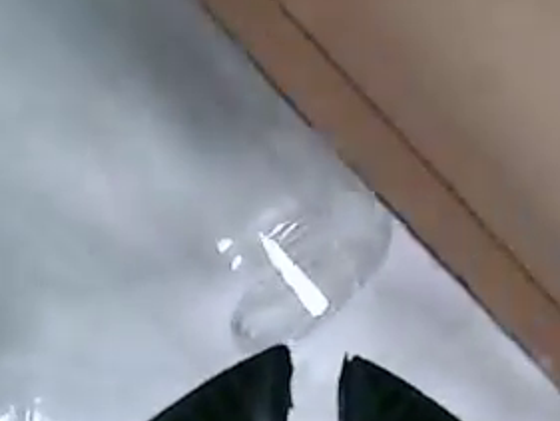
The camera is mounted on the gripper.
what is distance of point (x=232, y=342) to the camera
(Unit: m) Round it. Just the number.
0.16

quick q: point (x=238, y=382) farther from cam than point (x=299, y=374)?
nope

what's the real distance point (x=299, y=374) to point (x=238, y=382)
(Unit: m) Round it. Just the number.
0.03

Please estimate how far point (x=387, y=272) lies from point (x=547, y=420). (Unit: m) Round it. Just the number.
0.04

